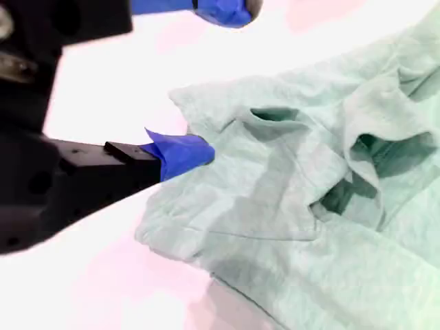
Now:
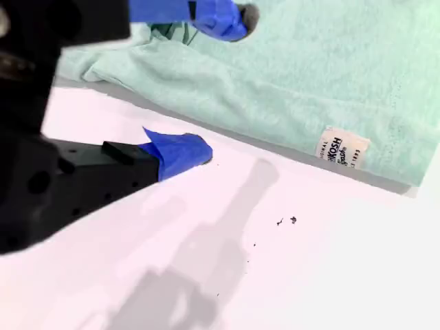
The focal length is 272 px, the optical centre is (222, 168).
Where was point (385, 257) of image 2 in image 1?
out of view
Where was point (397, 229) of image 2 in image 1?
out of view
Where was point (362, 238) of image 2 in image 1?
out of view
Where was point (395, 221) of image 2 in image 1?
out of view
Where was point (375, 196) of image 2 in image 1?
out of view
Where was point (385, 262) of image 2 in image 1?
out of view
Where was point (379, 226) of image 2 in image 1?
out of view
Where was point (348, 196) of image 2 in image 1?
out of view
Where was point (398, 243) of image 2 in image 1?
out of view
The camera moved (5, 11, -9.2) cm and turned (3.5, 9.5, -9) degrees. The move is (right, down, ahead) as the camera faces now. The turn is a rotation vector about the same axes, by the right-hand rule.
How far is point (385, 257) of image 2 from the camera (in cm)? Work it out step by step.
Match in image 1: out of view, so can't triangulate
Depth by eye ≈ 10.0 cm
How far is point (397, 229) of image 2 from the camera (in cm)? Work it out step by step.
Match in image 1: out of view, so can't triangulate
Depth by eye ≈ 10.1 cm
